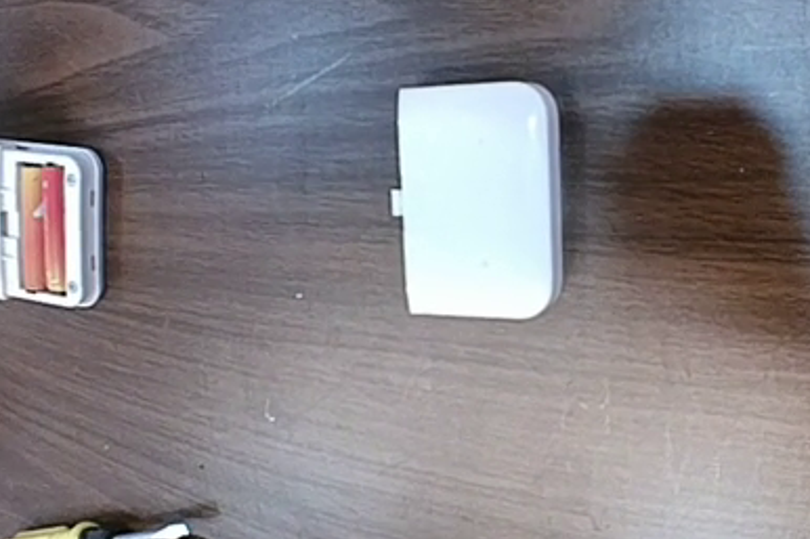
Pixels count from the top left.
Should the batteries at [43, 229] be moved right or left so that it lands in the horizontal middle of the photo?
Right.
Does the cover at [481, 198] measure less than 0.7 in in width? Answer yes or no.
No.
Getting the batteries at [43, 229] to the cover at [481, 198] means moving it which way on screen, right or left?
Right.
